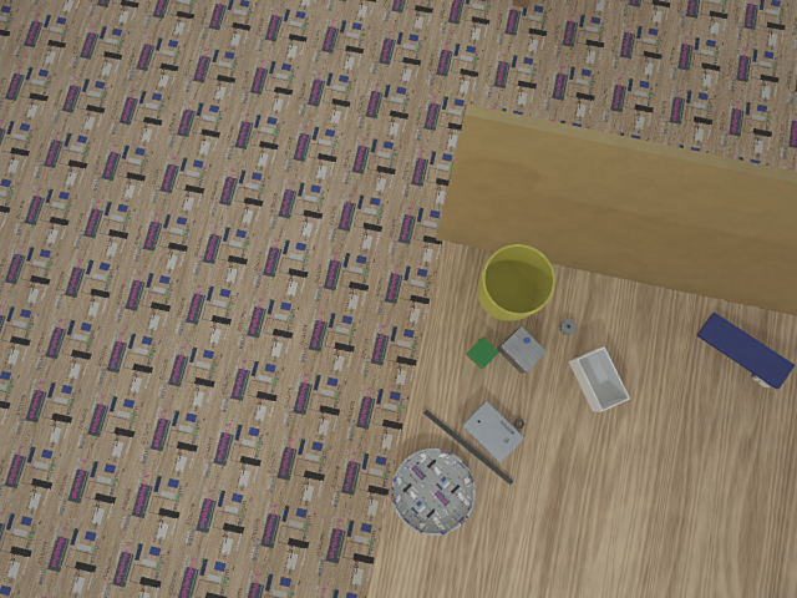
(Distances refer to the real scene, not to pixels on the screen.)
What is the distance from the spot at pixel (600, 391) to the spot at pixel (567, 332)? 4.8 inches
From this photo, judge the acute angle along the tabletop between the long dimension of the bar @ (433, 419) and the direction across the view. 39°
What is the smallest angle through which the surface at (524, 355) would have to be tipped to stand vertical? 90°
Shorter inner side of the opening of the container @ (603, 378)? 1.9 inches
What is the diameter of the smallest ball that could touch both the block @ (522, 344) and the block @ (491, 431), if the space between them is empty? 3.2 inches
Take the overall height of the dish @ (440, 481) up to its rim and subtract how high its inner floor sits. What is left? 1.0 inches
